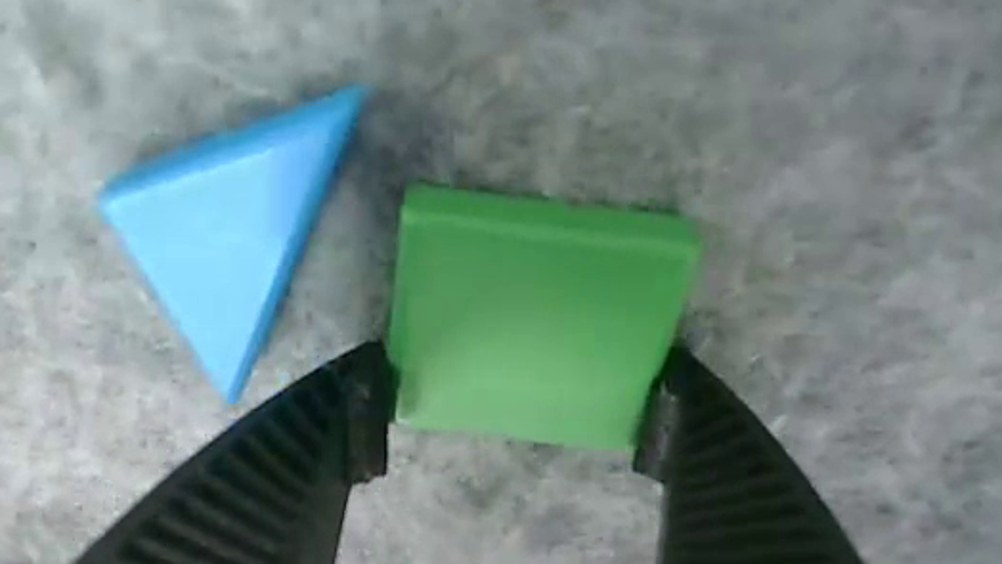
Input: In a mirrored copy of this image, which would be further right, the blue triangle or the green square?
Output: the blue triangle
Input: Turning the picture a quarter turn counterclockwise, is the blue triangle then above or below the green square?
Output: below
